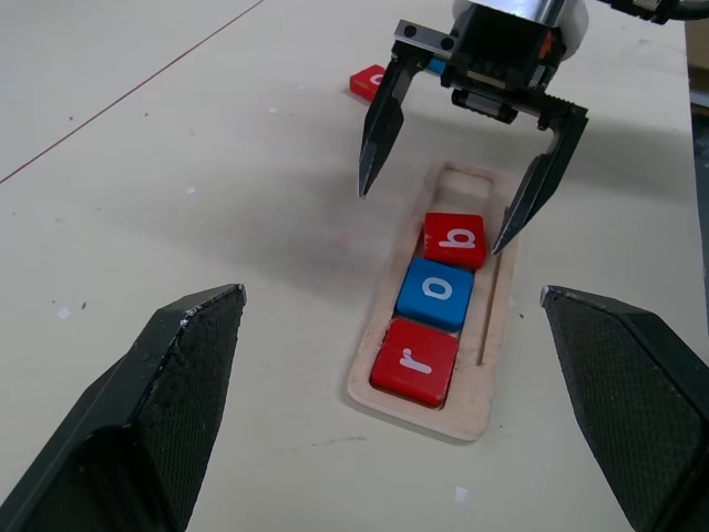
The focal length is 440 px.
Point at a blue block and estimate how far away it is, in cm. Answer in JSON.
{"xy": [434, 296], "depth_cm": 19.2}
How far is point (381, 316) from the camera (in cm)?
18.7
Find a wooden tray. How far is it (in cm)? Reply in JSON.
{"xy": [454, 187], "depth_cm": 24.4}
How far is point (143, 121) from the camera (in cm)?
25.8
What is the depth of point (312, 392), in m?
0.17
